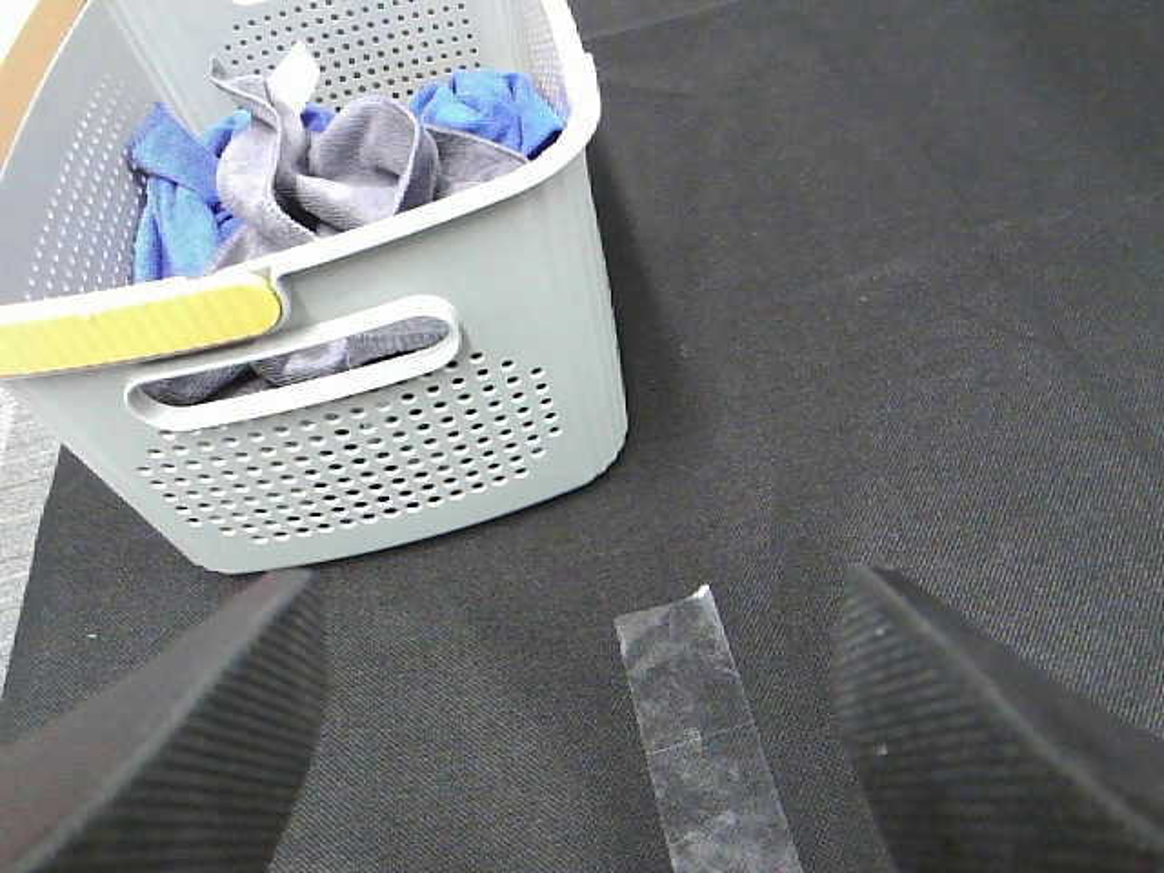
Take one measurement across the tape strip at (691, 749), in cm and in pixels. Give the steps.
Actual span ≈ 4.5 cm
Endpoints: (647, 764), (756, 728)
Span in pixels = √((756 − 647)² + (764 − 728)²) = 115 px
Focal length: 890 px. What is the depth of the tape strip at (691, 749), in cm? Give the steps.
Depth = focal length × actual span / span in pixels = 890 × 4.5 / 115 = 34.8 cm
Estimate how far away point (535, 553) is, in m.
0.420
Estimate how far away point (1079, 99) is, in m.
0.561
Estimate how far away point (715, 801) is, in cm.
33.9
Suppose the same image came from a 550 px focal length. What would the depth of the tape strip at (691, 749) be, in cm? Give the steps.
Depth = focal length × actual span / span in pixels = 550 × 4.5 / 115 = 21.5 cm
